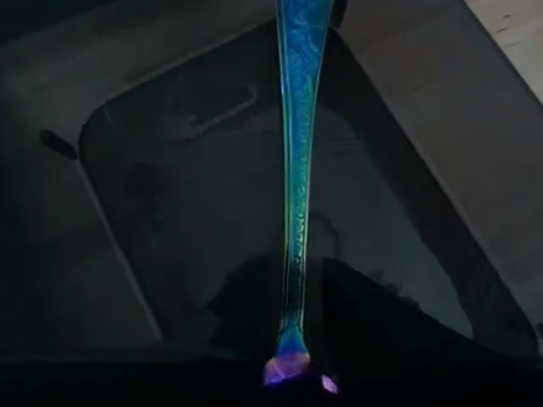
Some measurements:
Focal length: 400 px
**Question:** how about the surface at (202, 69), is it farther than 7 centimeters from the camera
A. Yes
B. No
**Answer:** A

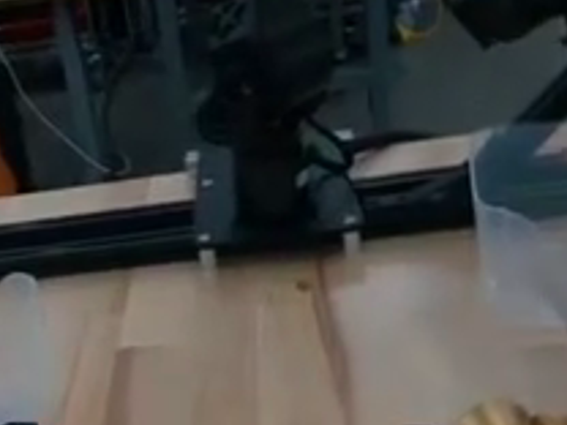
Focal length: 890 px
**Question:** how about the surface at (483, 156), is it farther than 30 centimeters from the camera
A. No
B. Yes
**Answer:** B

